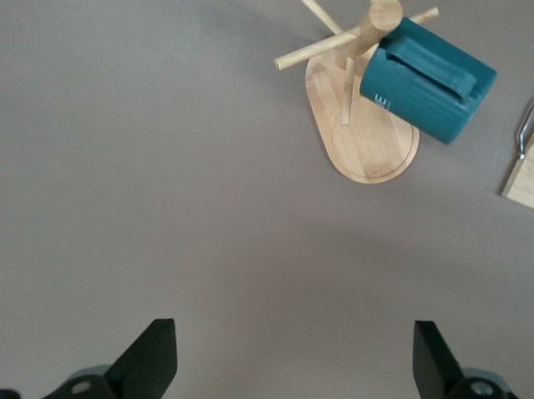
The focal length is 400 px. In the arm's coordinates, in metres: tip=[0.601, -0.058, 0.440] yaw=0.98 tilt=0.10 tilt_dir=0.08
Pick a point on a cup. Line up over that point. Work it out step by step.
Cup: at (426, 88)
Spot straight below the gripper: (293, 184)
Error right in the picture ≈ 0.111 m
Error up in the picture ≈ 0.115 m
Picture right, in the arm's axes = (cos(yaw), sin(yaw)) = (cos(0.98), sin(0.98)) = (0.557, 0.830)
Picture up, in the arm's axes = (-sin(yaw), cos(yaw)) = (-0.830, 0.557)
Move = error right * picture right + error up * picture up = 0.111 * (0.557, 0.830) + 0.115 * (-0.830, 0.557) = (-0.034, 0.156) m
New position = tip + move = (0.601, -0.058) + (-0.034, 0.156) = (0.567, 0.098) m
Distance to move = sqrt((-0.034)^2 + 0.156^2) = 0.160 m
Lined up already (within 0.02 m)? 0.160 >= 0.02, so no
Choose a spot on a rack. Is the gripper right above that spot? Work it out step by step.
Rack: at (369, 141)
Spot straight below the gripper: (293, 184)
Error right in the picture ≈ 0.110 m
Error up in the picture ≈ 0.062 m
Picture right, in the arm's axes = (cos(yaw), sin(yaw)) = (cos(0.98), sin(0.98)) = (0.557, 0.830)
Picture up, in the arm's axes = (-sin(yaw), cos(yaw)) = (-0.830, 0.557)
Move = error right * picture right + error up * picture up = 0.110 * (0.557, 0.830) + 0.062 * (-0.830, 0.557) = (0.010, 0.126) m
New position = tip + move = (0.601, -0.058) + (0.010, 0.126) = (0.611, 0.068) m
Distance to move = sqrt(0.010^2 + 0.126^2) = 0.126 m
Lined up (within 0.02 m)? 0.126 >= 0.02, so no
